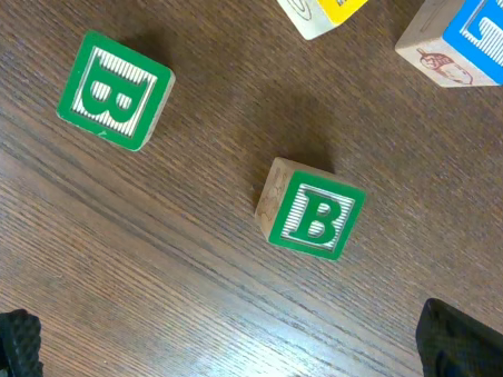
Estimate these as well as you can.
For alignment with the block at column 119, row 85, how much vertical motion in the tool frame does the gripper need? Target offset 54 millimetres up.
What's the along-axis gap between the gripper tips and the wooden cube at column 317, row 16? Something like 71 millimetres.
sideways + vertical offset from gripper axis to the wooden cube at column 317, row 16 Jog 36 millimetres to the right and 75 millimetres up.
By how much should the gripper move forward to bring its tips level with the block at column 119, row 85? Still 54 millimetres.
left or right to line up w/ the block at column 119, row 85? Should be left.
